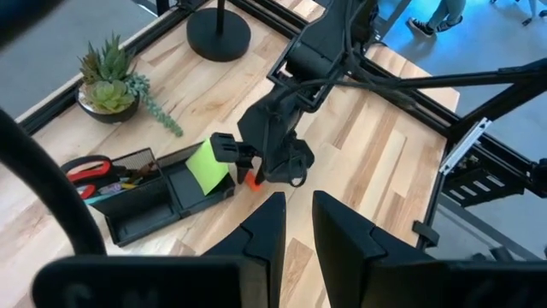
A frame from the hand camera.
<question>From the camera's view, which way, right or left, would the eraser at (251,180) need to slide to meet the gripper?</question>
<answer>right</answer>
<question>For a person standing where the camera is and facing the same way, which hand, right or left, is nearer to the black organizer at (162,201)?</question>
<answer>left</answer>
